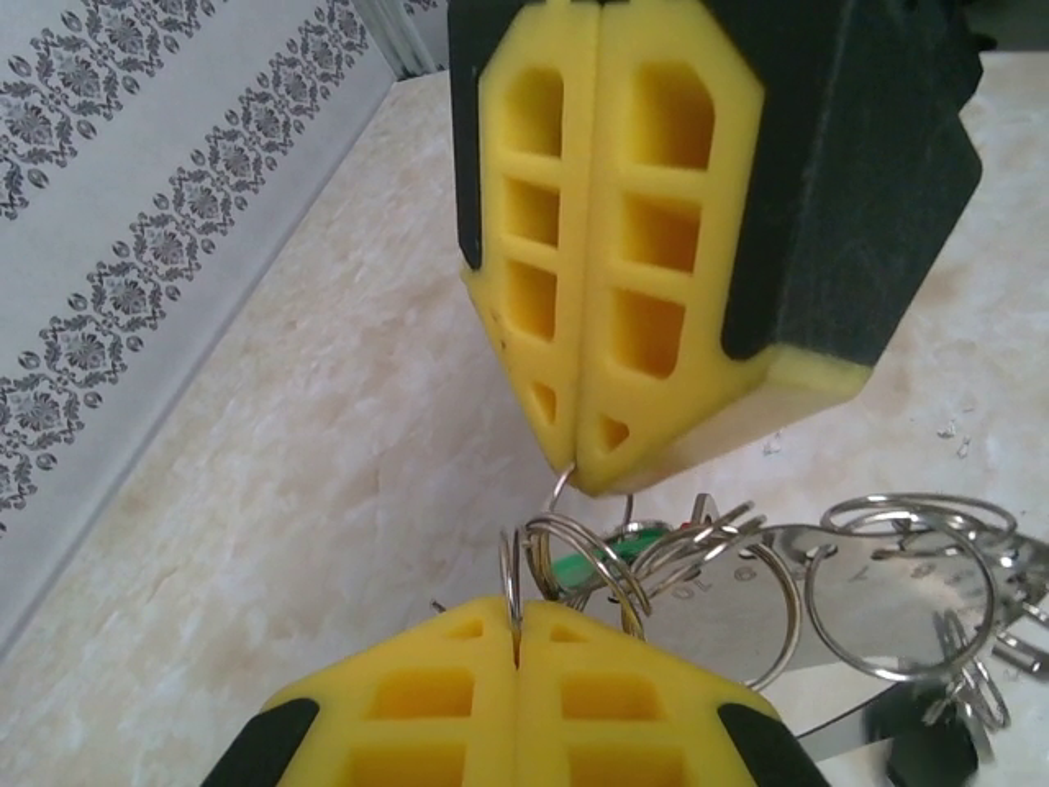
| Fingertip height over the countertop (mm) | 203 |
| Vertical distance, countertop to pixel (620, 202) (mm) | 246 |
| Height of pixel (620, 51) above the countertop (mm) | 258 |
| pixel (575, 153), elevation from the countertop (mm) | 249 |
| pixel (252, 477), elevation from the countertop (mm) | 0 |
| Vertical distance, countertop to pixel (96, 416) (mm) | 33 |
